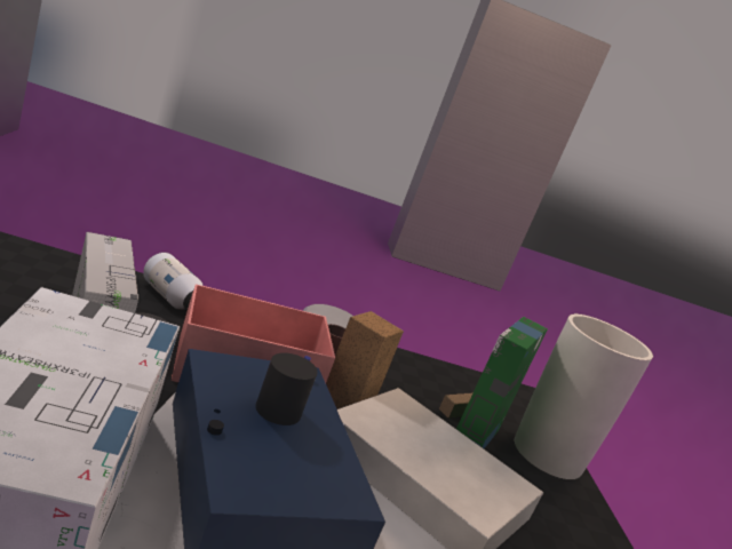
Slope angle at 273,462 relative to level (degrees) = 0°
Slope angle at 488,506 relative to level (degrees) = 0°
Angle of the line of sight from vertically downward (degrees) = 71°
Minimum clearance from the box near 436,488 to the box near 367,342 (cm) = 1 cm
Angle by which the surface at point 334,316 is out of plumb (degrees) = 90°
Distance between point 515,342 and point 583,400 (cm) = 12 cm
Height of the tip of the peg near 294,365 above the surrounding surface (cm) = 5 cm
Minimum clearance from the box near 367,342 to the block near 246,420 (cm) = 5 cm
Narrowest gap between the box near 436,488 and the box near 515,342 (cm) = 2 cm
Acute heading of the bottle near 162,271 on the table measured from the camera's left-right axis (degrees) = 45°
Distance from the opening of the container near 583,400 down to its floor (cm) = 16 cm
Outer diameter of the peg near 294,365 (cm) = 4 cm
